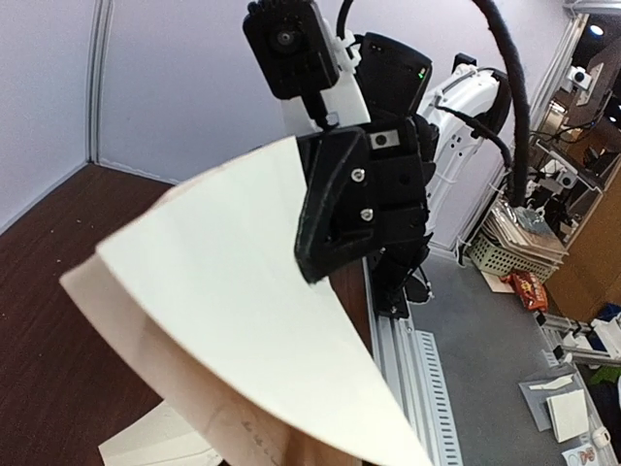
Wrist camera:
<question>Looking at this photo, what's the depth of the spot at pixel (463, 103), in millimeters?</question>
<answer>336 mm</answer>
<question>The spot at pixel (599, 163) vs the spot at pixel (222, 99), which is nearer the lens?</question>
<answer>the spot at pixel (222, 99)</answer>
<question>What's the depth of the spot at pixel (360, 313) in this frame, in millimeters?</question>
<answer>560 mm</answer>
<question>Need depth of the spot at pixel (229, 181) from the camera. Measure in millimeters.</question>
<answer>77 mm</answer>
